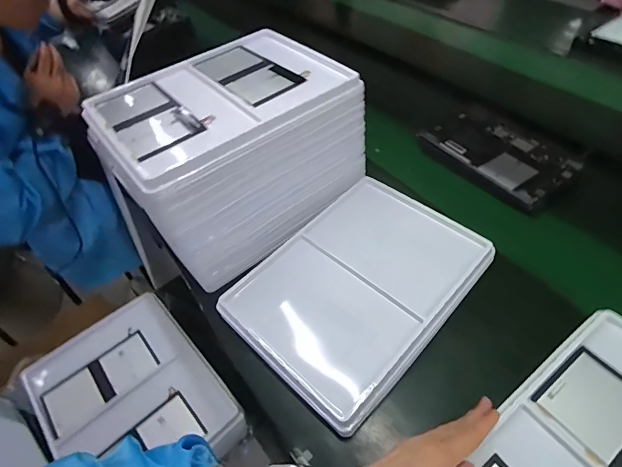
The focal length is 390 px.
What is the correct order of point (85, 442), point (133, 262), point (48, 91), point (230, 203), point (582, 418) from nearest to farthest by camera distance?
point (582, 418), point (230, 203), point (85, 442), point (48, 91), point (133, 262)

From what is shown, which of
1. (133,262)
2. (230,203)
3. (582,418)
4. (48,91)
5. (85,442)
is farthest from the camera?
(133,262)

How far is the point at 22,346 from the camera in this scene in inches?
43.08

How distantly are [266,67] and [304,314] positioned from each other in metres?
0.372

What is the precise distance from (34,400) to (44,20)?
0.848 meters

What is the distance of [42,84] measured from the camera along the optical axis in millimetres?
717

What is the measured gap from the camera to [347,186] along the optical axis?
631 mm

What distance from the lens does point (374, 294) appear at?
1.881 feet

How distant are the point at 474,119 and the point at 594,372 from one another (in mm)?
515

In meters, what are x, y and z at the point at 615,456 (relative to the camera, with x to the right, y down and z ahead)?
(0.280, 0.205, 0.341)

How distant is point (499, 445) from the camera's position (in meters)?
0.361

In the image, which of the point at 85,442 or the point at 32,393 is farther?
the point at 32,393

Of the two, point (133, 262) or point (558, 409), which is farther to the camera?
point (133, 262)

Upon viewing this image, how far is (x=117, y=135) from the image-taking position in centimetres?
50.3

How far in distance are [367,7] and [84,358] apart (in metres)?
1.452

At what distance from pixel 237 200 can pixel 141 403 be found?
1.198 feet

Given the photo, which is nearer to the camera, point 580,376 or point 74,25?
point 580,376

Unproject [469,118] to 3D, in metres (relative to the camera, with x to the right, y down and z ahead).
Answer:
(0.315, -0.228, 0.748)

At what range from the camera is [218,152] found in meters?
0.463

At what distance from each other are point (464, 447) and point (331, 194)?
1.298ft

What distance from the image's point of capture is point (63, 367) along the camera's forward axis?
67.1 centimetres

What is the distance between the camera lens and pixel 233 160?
1.574 ft

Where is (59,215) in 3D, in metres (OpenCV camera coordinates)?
(-0.517, -0.037, 0.829)
